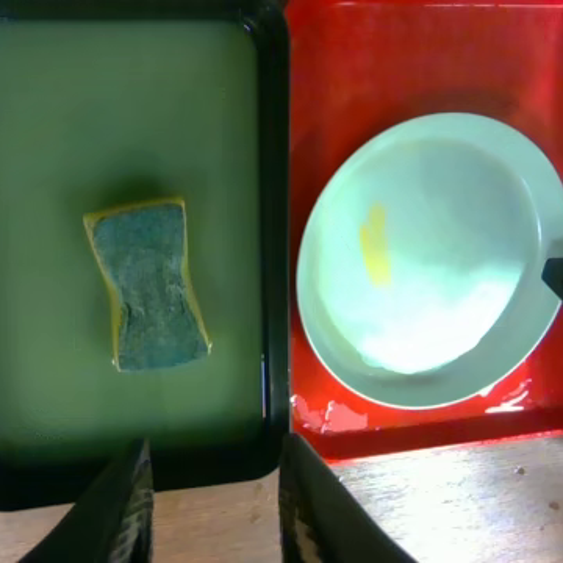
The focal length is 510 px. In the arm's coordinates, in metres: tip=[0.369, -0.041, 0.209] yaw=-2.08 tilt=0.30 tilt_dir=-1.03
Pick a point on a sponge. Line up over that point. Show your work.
Sponge: pixel (136, 233)
Going straight down, the gripper lands at: (167, 276)
Error right in the image ≈ -0.017 m
Error up in the image ≈ 0.024 m
Image right, in the arm's axes = (cos(yaw), sin(yaw)) = (cos(-2.08), sin(-2.08)) = (-0.487, -0.873)
Image up, in the arm's axes = (-sin(yaw), cos(yaw)) = (0.873, -0.487)
Move = error right × image right + error up × image up = -0.017 × (-0.487, -0.873) + 0.024 × (0.873, -0.487) = (0.029, 0.003) m
New position = tip + move = (0.369, -0.041) + (0.029, 0.003) = (0.398, -0.038) m
Distance to move = √(0.029² + 0.003²) = 0.029 m
Lined up before moving (within 0.02 m)? 0.029 ≥ 0.02, so no
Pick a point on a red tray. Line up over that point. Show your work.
Red tray: pixel (398, 60)
Going straight down, the gripper lands at: (167, 276)
Error right in the image ≈ 0.138 m
Error up in the image ≈ 0.125 m
Image right, in the arm's axes = (cos(yaw), sin(yaw)) = (cos(-2.08), sin(-2.08)) = (-0.487, -0.873)
Image up, in the arm's axes = (-sin(yaw), cos(yaw)) = (0.873, -0.487)
Move = error right × image right + error up × image up = 0.138 × (-0.487, -0.873) + 0.125 × (0.873, -0.487) = (0.042, -0.181) m
New position = tip + move = (0.369, -0.041) + (0.042, -0.181) = (0.411, -0.222) m
Distance to move = √(0.042² + (-0.181)²) = 0.186 m
Lined up before moving (within 0.02 m)? 0.186 ≥ 0.02, so no
